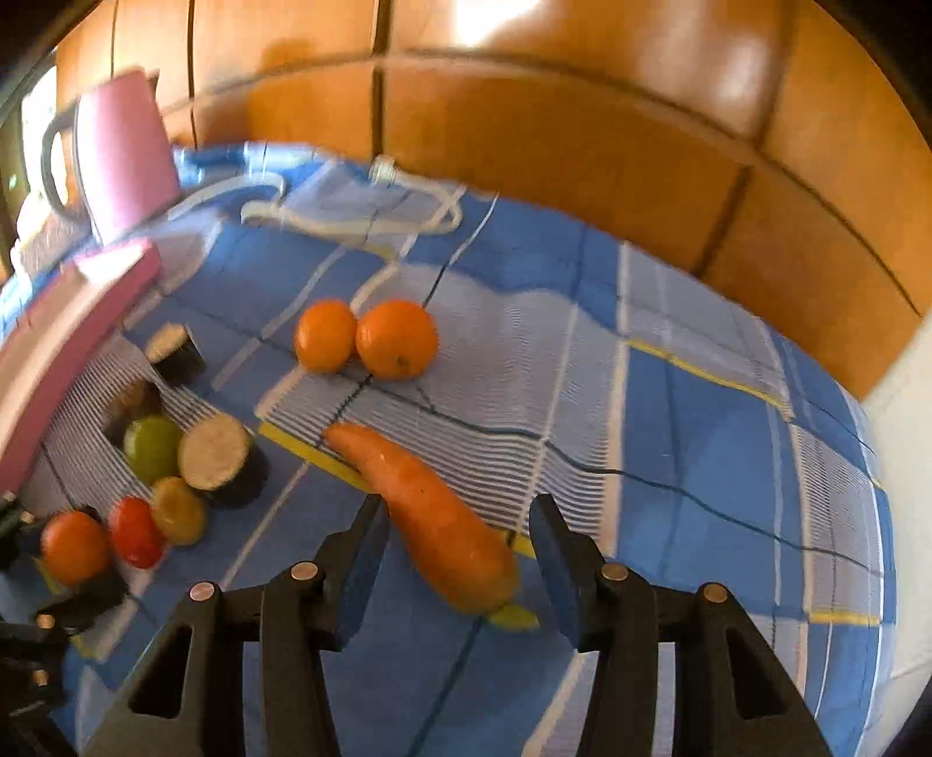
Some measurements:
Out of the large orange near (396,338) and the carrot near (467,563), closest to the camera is the carrot.
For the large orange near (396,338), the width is 1.5 in.
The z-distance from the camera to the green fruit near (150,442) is 4.4 in.
